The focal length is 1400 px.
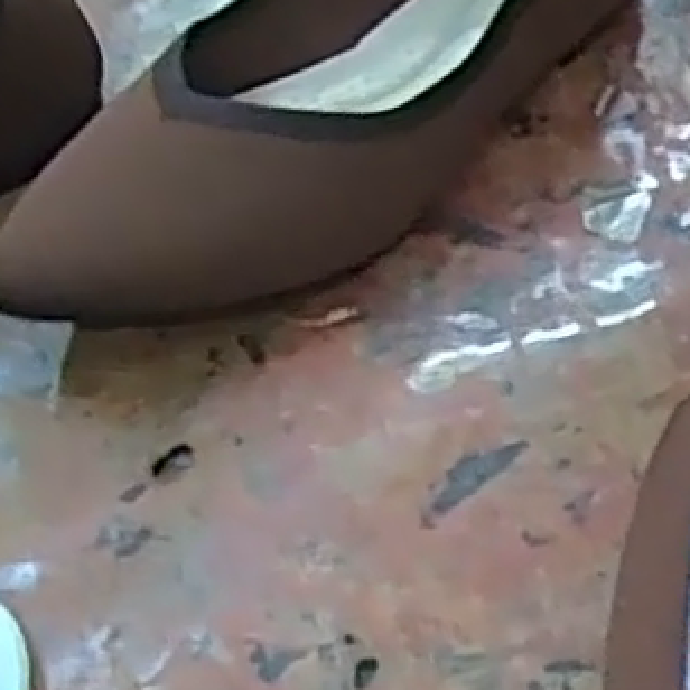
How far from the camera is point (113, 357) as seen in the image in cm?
40.0

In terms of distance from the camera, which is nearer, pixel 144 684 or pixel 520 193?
pixel 144 684

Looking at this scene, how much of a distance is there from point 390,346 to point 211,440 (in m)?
0.057

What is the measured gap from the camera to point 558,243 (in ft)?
1.352

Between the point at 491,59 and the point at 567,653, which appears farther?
the point at 491,59

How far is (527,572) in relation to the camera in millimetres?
349

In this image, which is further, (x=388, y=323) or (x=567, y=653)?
(x=388, y=323)

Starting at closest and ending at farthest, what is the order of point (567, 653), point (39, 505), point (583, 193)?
point (567, 653), point (39, 505), point (583, 193)

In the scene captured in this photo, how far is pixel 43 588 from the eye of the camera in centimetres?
36.0

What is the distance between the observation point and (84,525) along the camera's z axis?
1.209 feet

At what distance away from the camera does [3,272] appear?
1.244 feet

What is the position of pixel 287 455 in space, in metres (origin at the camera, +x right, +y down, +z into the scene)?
(-0.015, 0.029, 0.375)

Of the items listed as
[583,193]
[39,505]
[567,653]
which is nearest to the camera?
[567,653]

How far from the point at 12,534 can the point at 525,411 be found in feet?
0.452

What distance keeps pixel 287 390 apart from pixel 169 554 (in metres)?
0.057

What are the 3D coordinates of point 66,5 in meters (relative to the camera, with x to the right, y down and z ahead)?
(-0.086, -0.105, 0.428)

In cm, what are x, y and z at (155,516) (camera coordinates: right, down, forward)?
(-4.9, 4.4, 36.7)

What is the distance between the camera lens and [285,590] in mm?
350

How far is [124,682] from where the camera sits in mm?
341

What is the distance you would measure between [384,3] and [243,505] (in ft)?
0.608

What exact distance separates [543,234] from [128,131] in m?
0.125

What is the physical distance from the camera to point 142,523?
0.366m

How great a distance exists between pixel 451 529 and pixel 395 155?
0.111 metres
